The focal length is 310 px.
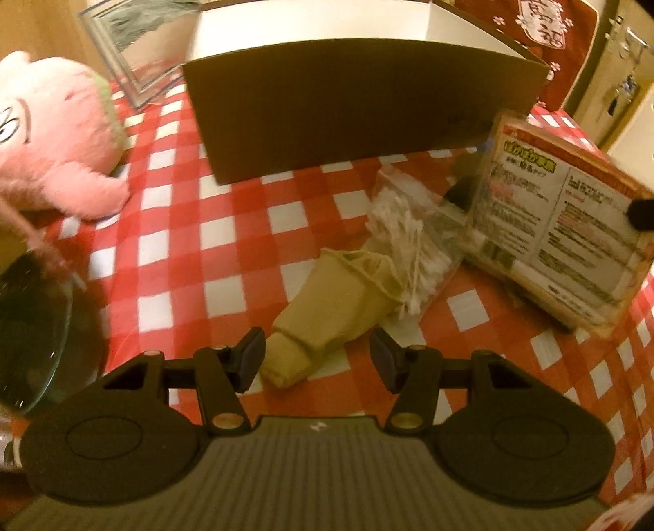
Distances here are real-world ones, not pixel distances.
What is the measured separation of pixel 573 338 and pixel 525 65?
248 millimetres

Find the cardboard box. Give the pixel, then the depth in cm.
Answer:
(360, 106), 21.6 cm

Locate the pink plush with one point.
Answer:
[52, 138]

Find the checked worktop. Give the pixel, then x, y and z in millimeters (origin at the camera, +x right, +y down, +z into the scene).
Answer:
(228, 229), at (-69, -24, 228)

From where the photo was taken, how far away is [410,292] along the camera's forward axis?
0.627 feet

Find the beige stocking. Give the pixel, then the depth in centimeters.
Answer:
(336, 311), 18.0 centimeters

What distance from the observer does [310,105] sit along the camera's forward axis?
8.07 inches

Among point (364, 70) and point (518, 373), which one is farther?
point (364, 70)

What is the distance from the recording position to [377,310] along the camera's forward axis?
0.180 meters

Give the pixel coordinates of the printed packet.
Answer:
(552, 241)

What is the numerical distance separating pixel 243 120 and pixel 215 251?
3.92 inches

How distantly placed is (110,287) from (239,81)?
182 millimetres

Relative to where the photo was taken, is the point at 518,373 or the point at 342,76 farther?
the point at 342,76

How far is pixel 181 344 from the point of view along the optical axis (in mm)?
183

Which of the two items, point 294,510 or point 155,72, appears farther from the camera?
point 155,72

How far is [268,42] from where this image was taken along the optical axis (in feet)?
1.121

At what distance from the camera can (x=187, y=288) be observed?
0.203 meters

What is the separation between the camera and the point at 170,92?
0.347 metres

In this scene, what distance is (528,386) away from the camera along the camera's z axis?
66 mm

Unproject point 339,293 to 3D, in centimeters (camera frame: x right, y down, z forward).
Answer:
(1.4, 2.0, 18.4)

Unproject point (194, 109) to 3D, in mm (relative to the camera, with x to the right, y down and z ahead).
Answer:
(-85, -104, 180)

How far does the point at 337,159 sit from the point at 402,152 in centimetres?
6.7
